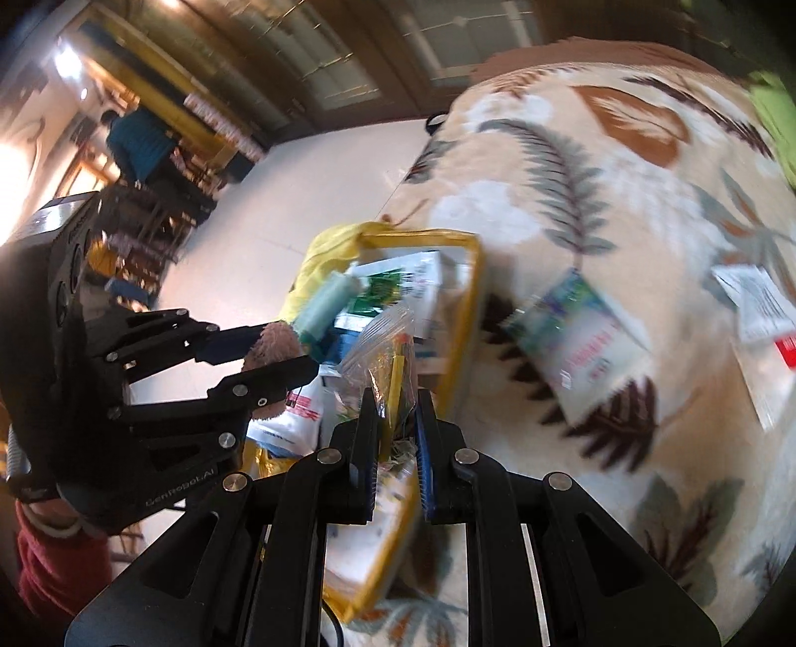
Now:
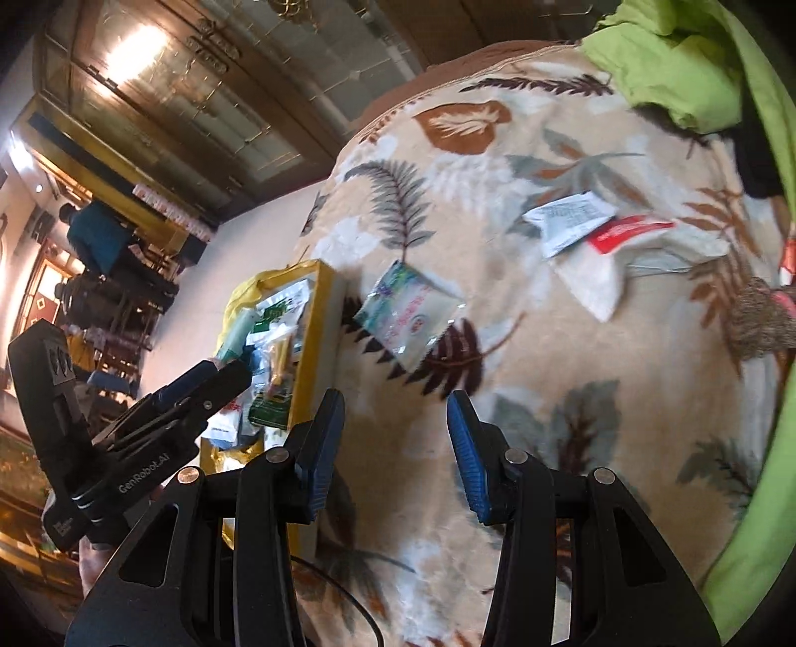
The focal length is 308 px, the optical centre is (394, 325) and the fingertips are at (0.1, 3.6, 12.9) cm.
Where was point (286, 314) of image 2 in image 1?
[405, 296]
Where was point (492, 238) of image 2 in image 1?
[684, 285]
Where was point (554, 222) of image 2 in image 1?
[747, 300]
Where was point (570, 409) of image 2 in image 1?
[704, 501]
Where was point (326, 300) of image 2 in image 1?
[476, 295]
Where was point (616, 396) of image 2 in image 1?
[737, 495]
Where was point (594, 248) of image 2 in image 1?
[780, 354]
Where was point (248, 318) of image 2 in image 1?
[343, 289]
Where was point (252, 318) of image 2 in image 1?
[349, 290]
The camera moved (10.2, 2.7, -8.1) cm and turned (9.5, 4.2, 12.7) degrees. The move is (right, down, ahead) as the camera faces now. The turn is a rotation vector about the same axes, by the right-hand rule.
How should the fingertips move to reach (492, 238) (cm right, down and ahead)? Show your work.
Match in image 1: (684, 285)
Lens distortion: too large to triangulate
Depth by eye: about 23.8 cm
Right of the camera: about 8.0 cm
Down from the camera: about -7.2 cm
From the fingertips = (right, down, depth) - fingertips = (8.0, -7.2, 23.8) - (0.1, 3.6, 12.9) = (7.9, -10.8, 10.9) cm
If I closed now, would that point be between the fingertips? no
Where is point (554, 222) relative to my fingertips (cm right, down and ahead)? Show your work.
Match in image 1: (747, 300)
Lens distortion: too large to triangulate
Depth by eye: about 19.9 cm
Right of the camera: about 12.0 cm
Down from the camera: about -7.7 cm
From the fingertips = (right, down, depth) - fingertips = (12.0, -7.7, 19.9) - (0.1, 3.6, 12.9) = (11.9, -11.3, 7.0) cm
If I closed now, would that point be between the fingertips? no
